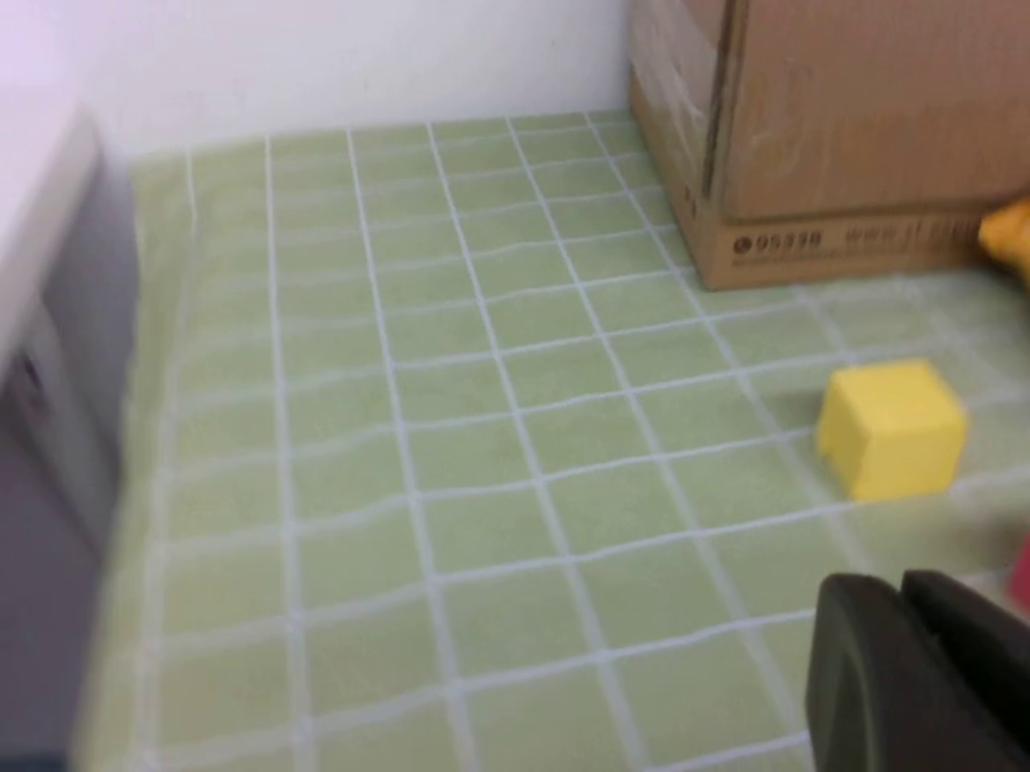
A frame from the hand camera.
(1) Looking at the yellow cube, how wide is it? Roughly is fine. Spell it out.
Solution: six centimetres
